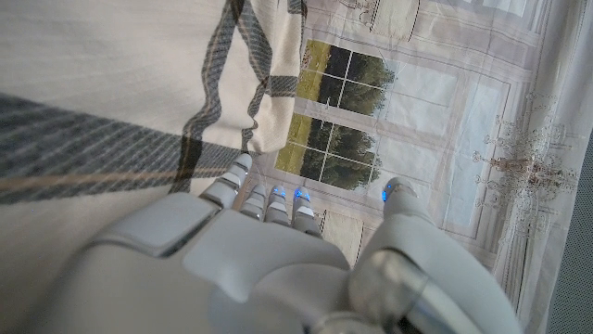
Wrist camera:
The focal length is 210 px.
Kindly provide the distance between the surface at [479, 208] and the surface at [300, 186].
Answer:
It comes to 18.7 inches.
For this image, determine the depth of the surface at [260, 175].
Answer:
Around 21.5 inches.
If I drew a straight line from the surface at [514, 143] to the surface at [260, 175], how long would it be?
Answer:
My estimate is 26.6 inches.
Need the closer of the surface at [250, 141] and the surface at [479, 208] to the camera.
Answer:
the surface at [250, 141]
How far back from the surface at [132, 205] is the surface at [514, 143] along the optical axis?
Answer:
About 15.9 inches.
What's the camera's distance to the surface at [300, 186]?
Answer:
Close to 21.8 inches.
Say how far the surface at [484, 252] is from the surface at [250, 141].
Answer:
Best guess: 25.2 inches.
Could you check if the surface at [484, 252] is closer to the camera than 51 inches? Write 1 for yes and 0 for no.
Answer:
1
